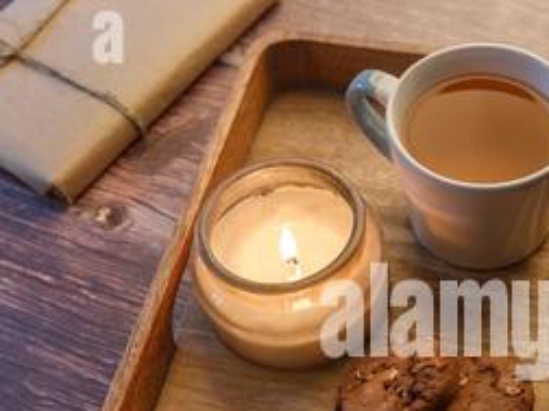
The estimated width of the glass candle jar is 8.1 cm.
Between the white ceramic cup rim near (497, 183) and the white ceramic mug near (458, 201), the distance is 3.2 cm.
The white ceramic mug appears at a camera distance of 67.7 cm.
